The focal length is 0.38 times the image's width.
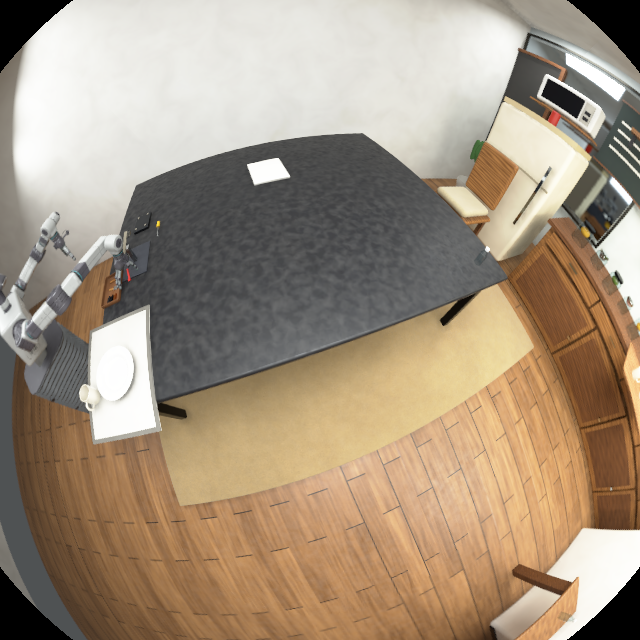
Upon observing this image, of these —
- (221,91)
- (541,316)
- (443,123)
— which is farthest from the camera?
(443,123)

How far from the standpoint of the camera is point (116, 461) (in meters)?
1.199

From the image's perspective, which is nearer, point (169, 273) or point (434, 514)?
point (169, 273)

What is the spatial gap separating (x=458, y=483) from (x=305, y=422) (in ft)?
3.984

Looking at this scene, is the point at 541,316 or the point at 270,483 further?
the point at 541,316

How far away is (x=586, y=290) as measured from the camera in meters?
1.176

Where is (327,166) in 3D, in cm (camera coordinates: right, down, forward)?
(5.6, -114.0, 156.3)

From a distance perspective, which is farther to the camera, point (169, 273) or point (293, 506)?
point (293, 506)

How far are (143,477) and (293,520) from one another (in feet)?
3.712

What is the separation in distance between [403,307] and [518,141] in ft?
7.251

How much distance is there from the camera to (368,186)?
4.769 feet

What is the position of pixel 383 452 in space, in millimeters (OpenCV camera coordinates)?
(416, 867, 1398)

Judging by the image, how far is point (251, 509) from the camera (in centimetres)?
118.9

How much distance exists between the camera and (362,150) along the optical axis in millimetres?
1744

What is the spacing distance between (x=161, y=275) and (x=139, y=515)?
5.805ft

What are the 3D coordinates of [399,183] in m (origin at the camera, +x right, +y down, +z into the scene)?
(0.574, -0.985, 1.506)

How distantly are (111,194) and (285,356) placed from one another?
2422mm

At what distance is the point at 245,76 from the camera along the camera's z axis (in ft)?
3.960

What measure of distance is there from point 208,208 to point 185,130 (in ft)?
3.465

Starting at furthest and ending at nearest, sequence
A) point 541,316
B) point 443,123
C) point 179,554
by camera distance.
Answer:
point 443,123 → point 541,316 → point 179,554

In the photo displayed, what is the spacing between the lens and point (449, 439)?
142.5cm

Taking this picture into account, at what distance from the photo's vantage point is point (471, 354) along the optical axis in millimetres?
1704

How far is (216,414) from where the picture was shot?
145.1cm
